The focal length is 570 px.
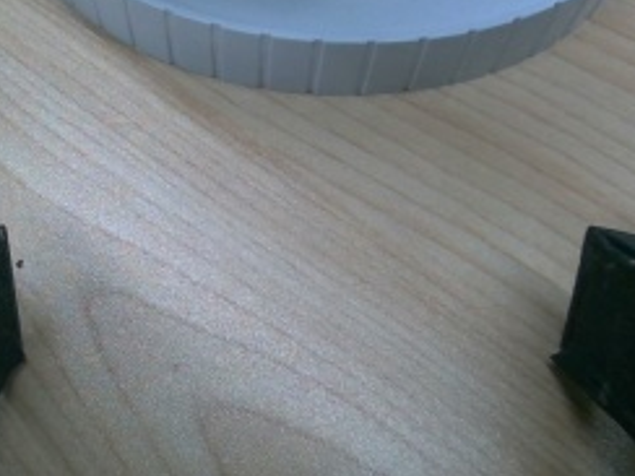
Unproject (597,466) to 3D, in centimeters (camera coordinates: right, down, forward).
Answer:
(4.2, 3.5, 9.5)

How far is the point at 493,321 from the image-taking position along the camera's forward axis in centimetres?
10.3

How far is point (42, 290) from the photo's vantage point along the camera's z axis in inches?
3.73

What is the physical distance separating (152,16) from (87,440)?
8.0cm

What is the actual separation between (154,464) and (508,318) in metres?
0.064

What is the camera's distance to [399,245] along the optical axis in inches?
4.19

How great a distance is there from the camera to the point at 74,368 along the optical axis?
0.296 feet

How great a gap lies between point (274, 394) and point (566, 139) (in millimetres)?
78

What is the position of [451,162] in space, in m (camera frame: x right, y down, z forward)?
(0.026, -0.015, 0.116)

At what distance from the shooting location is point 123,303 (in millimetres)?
96

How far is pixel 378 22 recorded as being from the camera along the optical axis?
0.111 metres

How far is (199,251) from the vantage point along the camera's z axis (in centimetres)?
10.1

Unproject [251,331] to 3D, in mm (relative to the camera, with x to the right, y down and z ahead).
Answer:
(-12, 16, 97)

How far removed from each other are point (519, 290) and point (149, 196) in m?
0.069

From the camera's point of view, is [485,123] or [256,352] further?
[485,123]

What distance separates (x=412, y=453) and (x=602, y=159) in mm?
70

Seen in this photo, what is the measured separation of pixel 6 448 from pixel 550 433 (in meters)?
0.086

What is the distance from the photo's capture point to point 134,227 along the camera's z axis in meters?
0.102

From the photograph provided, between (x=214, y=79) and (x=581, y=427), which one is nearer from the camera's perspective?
(x=581, y=427)

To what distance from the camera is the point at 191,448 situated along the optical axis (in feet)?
0.288

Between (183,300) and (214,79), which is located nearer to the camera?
(183,300)
